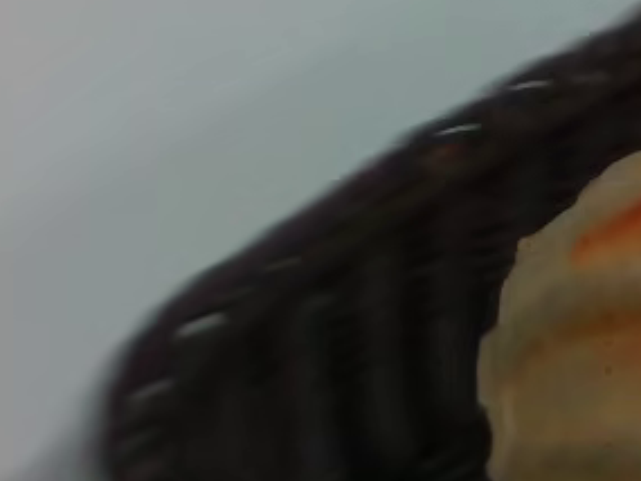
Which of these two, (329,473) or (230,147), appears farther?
(230,147)

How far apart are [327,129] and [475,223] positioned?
8.4 cm

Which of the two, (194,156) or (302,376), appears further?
(194,156)

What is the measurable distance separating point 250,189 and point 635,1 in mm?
142

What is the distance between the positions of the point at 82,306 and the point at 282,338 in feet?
0.25

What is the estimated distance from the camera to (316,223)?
31.1cm

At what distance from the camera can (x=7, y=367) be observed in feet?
1.18

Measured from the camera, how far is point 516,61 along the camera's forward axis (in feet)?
1.38

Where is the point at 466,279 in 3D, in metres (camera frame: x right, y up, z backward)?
(0.037, -0.010, -0.348)

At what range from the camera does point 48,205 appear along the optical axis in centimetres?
38.7

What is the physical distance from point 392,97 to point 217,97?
0.05m

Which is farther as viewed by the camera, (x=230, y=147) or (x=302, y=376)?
(x=230, y=147)

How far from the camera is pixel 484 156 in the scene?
1.038 feet

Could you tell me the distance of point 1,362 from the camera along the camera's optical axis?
361 millimetres

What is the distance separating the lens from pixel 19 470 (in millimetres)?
346

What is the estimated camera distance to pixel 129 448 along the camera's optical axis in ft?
0.99

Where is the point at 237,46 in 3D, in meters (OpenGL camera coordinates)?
(-0.025, 0.059, -0.420)

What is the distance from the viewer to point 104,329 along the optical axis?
1.204 feet

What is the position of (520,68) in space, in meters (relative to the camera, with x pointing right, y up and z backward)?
(0.061, 0.053, -0.420)

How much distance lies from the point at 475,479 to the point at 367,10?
15.4 centimetres

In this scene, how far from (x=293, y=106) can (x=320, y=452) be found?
11.2 cm
